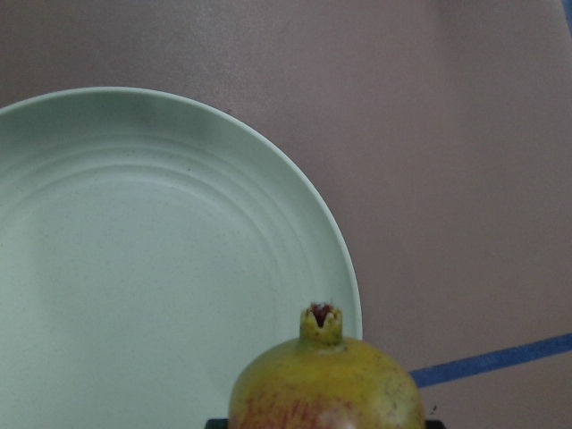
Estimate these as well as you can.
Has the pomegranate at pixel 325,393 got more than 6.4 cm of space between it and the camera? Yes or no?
Yes

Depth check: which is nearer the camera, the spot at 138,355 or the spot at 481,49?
Closer: the spot at 138,355

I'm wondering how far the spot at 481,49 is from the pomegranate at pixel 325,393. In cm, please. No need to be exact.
Just about 24 cm.

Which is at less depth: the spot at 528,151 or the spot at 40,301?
The spot at 40,301.

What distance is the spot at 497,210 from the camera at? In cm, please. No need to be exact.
Around 25 cm.

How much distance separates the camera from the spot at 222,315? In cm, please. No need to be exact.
Somewhere near 21 cm.

